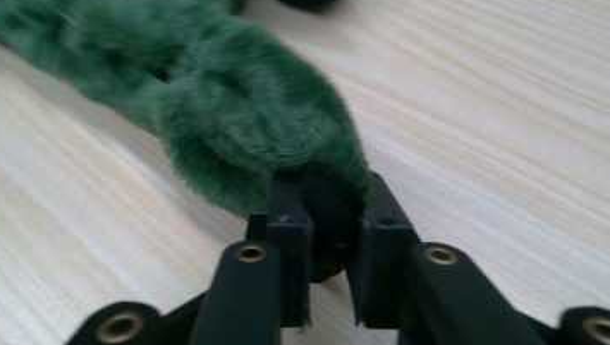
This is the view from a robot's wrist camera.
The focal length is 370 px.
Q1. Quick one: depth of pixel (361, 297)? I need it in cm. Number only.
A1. 7.8

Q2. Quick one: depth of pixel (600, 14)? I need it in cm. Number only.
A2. 17.9

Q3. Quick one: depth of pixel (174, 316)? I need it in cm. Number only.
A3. 6.2

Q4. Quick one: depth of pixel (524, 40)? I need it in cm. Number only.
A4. 17.1

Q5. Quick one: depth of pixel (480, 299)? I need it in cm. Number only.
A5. 5.9

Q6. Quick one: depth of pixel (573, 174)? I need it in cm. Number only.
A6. 14.0

